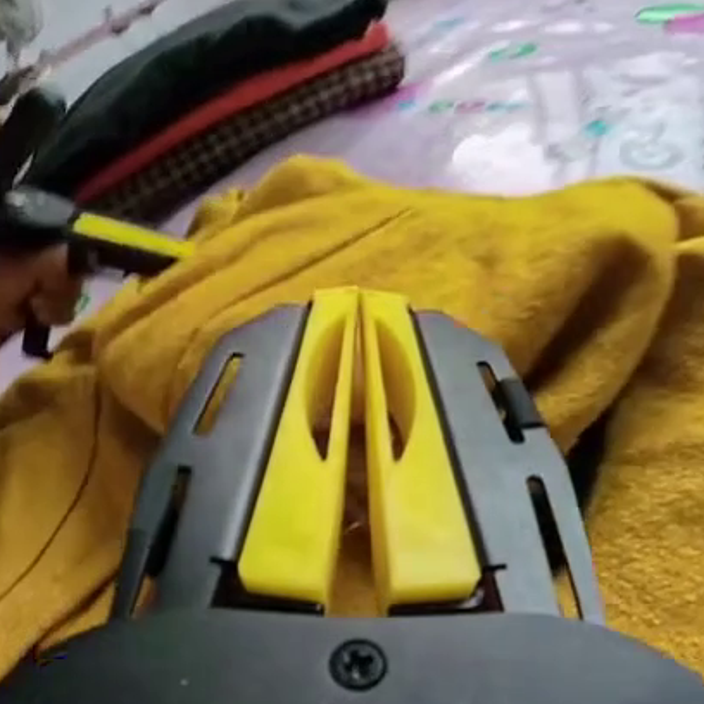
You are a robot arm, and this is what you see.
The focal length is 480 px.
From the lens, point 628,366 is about 17 cm away.
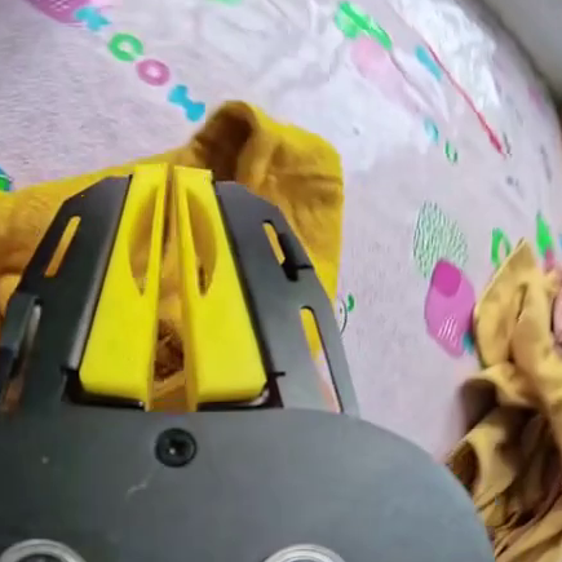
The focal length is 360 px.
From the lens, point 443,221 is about 55 cm away.
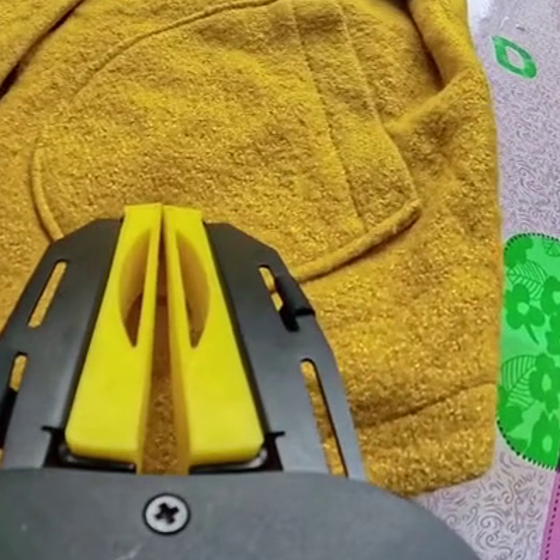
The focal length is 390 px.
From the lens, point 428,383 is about 14 cm away.
